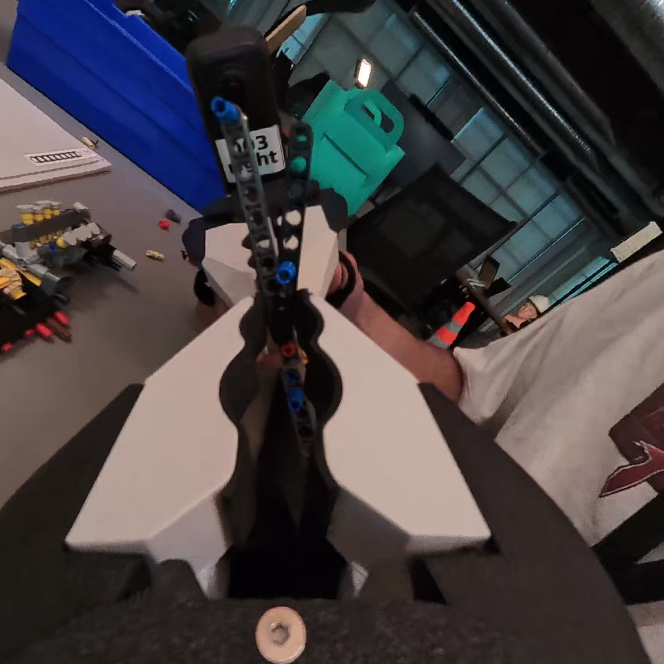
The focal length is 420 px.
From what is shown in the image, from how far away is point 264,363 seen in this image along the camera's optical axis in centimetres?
34.0

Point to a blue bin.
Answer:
(103,66)

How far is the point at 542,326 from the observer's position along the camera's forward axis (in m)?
0.429

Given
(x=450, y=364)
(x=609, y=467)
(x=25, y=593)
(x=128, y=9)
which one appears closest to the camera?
(x=25, y=593)

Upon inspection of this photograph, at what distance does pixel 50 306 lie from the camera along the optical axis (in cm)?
21.4

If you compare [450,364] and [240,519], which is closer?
[240,519]

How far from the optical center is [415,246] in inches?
54.53

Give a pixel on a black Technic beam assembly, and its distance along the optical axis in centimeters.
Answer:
[259, 221], 13.3 centimeters

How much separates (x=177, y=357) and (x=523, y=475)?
80 mm

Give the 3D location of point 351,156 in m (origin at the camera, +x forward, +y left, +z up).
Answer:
(1.319, -0.050, 0.539)

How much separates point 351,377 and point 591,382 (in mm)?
277

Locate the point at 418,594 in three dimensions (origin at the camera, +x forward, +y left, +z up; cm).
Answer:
(6.2, -1.2, -3.9)

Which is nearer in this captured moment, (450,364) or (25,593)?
(25,593)

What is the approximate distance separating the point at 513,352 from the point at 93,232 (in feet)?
1.243

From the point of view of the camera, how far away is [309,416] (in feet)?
0.479

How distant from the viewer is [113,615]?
0.155 feet

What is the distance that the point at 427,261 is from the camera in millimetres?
1329

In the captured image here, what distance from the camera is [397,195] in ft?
5.076

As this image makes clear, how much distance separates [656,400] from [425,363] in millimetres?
179

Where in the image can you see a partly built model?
[54,239]
